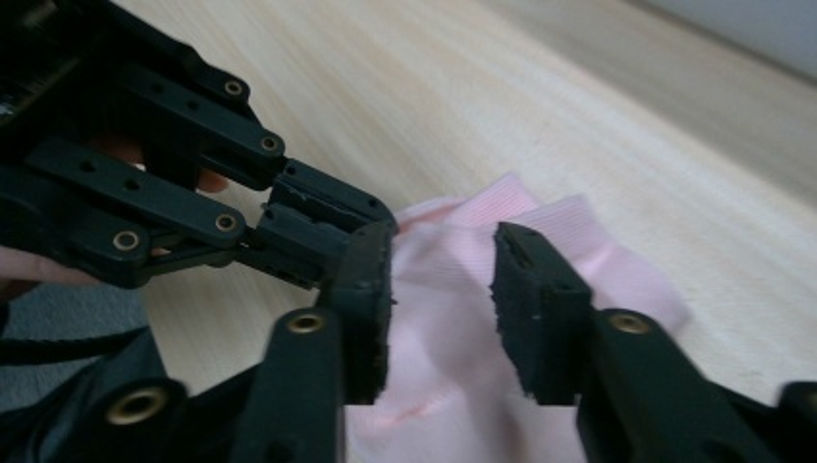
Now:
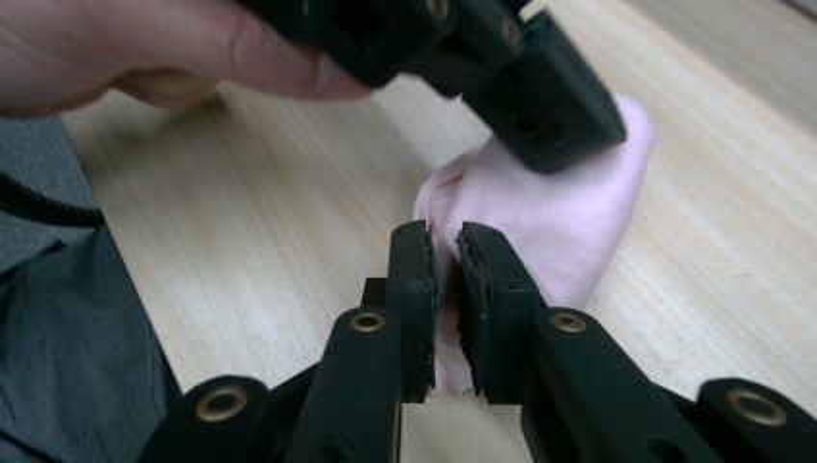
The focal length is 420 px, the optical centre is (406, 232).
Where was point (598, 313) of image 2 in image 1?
hidden
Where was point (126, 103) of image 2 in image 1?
hidden
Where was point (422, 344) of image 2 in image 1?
on the gripper
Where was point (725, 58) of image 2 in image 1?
[717, 135]
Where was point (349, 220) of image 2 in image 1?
hidden
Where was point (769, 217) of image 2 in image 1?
[777, 306]
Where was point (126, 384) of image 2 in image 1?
out of view
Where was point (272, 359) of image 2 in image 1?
hidden
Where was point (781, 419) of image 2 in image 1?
on the gripper
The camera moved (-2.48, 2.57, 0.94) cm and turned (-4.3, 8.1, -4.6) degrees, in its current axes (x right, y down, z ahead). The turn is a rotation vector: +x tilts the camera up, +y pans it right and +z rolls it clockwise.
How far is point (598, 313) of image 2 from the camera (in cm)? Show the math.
Same point in image 1: hidden, so can't triangulate
Depth ≈ 12.8 cm
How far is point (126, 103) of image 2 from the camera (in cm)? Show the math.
Same point in image 1: hidden, so can't triangulate
Depth ≈ 17.4 cm
